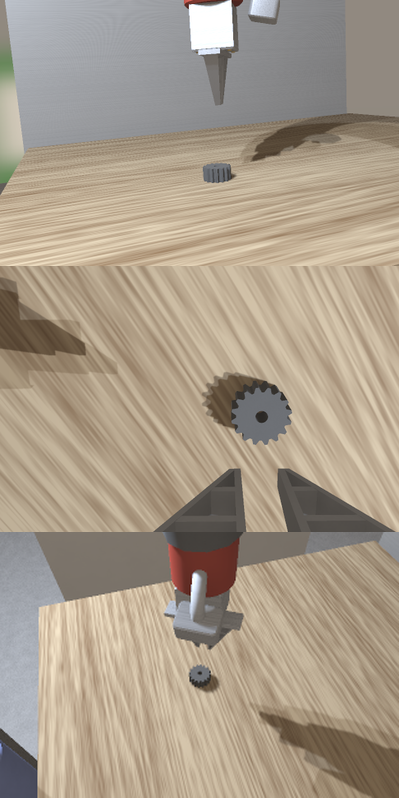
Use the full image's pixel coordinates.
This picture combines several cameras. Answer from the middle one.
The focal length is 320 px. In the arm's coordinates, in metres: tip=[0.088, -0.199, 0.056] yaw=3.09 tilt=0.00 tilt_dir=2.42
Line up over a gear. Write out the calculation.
Gear: at (262, 420)
Spot straight below the gripper: (245, 406)
Error right in the image ≈ 0.010 m
Error up in the image ≈ -0.008 m
Image right, in the arm's axes = (cos(yaw), sin(yaw)) = (cos(3.09), sin(3.09)) = (-0.999, 0.052)
Image up, in the arm's axes = (-sin(yaw), cos(yaw)) = (-0.052, -0.999)
Move = error right × image right + error up × image up = 0.010 × (-0.999, 0.052) + (-0.008) × (-0.052, -0.999) = (-0.010, 0.009) m
Goal = tip + move = (0.088, -0.199) + (-0.010, 0.009) = (0.078, -0.190) m
Length of the move = √((-0.010)² + 0.009²) = 0.013 m
Lined up before the move (within 0.02 m)? 0.013 < 0.02, so yes
